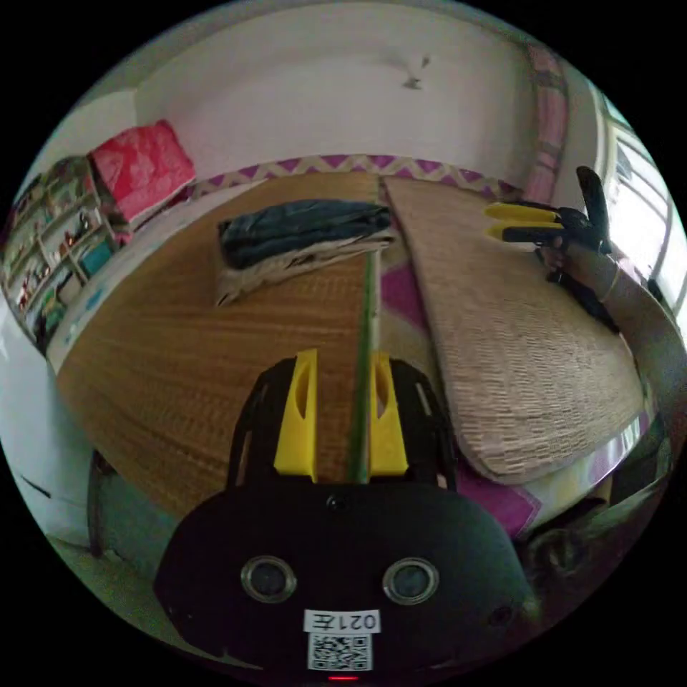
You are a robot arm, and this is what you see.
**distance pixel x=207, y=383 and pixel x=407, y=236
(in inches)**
24.9 inches

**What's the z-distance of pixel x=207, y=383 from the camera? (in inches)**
10.6 inches

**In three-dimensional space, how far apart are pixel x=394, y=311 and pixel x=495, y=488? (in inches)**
13.5 inches

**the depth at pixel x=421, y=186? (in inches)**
44.5 inches

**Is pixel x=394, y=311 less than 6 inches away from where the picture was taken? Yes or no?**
no

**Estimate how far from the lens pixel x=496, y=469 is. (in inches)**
7.9 inches

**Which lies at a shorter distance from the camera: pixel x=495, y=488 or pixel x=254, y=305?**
pixel x=495, y=488

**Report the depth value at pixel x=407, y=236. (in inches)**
21.8 inches

